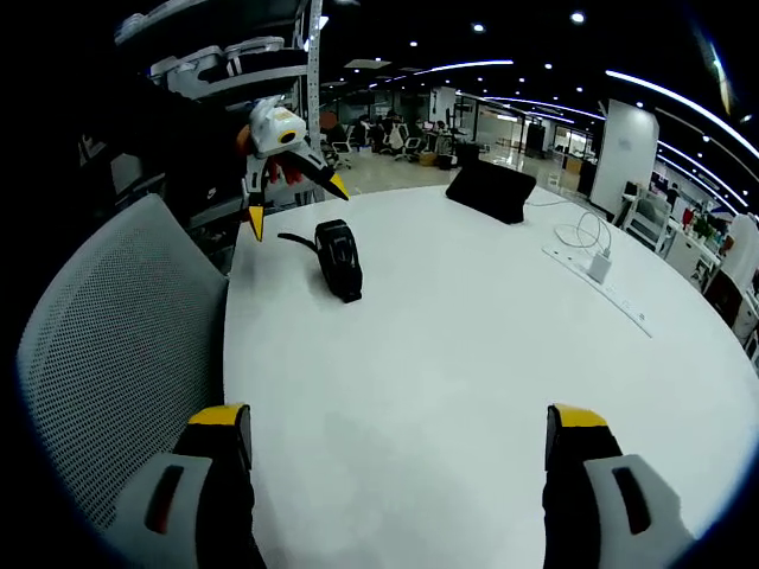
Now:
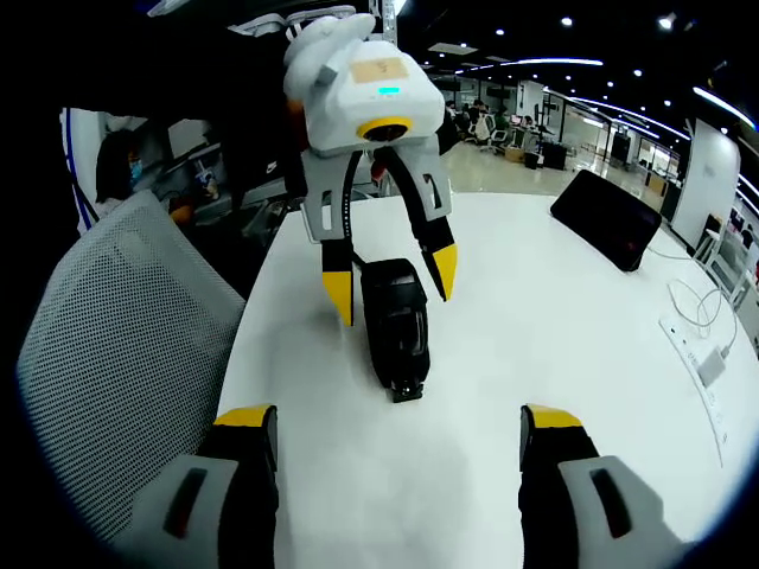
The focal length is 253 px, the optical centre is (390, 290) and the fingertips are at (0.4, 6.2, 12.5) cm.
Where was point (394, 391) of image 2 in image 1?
[344, 296]
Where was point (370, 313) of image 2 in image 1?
[325, 245]
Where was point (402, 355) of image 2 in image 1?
[345, 265]
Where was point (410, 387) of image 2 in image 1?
[354, 292]
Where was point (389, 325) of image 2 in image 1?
[335, 248]
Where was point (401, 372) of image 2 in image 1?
[346, 281]
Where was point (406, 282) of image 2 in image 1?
[341, 226]
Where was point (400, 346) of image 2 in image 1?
[342, 258]
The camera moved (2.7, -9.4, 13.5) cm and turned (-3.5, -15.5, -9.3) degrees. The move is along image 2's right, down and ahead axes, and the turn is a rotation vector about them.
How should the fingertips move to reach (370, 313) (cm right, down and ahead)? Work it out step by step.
Same point in image 1: (325, 245)
Lens distortion: small
Without the rotation = (325, 245) rotated by (3.5, 15.5, 9.3) degrees = (403, 226)
Disparity in y = 226 - 313 = -87 px
Pixels from centre = 226 - 290 = -64 px
Depth = (focal length * move down - pixels from centre * move ahead) / disparity = (253 * (-9.4) - (-64) * 13.5) / (-87) = (-2378.2 - (-864)) / (-87) = -1514.2 / (-87) = 17.4 cm
Right of the camera = (x - centre x) * depth / focal length = (370 - 390) * 17.4 / 253 = -1.4 cm
Down from the camera = (y - centre y) * depth / focal length = (313 - 290) * 17.4 / 253 = 1.6 cm
From the fingertips = (right, down, depth) - fingertips = (-1.4, 1.6, 17.4) - (0.4, 6.2, 12.5) = (-1.8, -4.6, 4.9) cm
Would the fingertips close on that exact spot? no
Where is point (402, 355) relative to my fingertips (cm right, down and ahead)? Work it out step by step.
Same point in image 1: (345, 265)
Lens distortion: small
Without the rotation = (345, 265) rotated by (3.5, 15.5, 9.3) degrees = (420, 248)
Disparity in y = 248 - 355 = -107 px
Pixels from centre = 248 - 290 = -42 px
Depth = (focal length * move down - pixels from centre * move ahead) / disparity = (253 * (-9.4) - (-42) * 13.5) / (-107) = (-2378.2 - (-567)) / (-107) = -1811.2 / (-107) = 16.9 cm
Right of the camera = (x - centre x) * depth / focal length = (402 - 390) * 16.9 / 253 = 0.8 cm
Down from the camera = (y - centre y) * depth / focal length = (355 - 290) * 16.9 / 253 = 4.3 cm
From the fingertips = (right, down, depth) - fingertips = (0.8, 4.3, 16.9) - (0.4, 6.2, 12.5) = (0.4, -1.9, 4.4) cm
Would the fingertips close on that exact spot? no
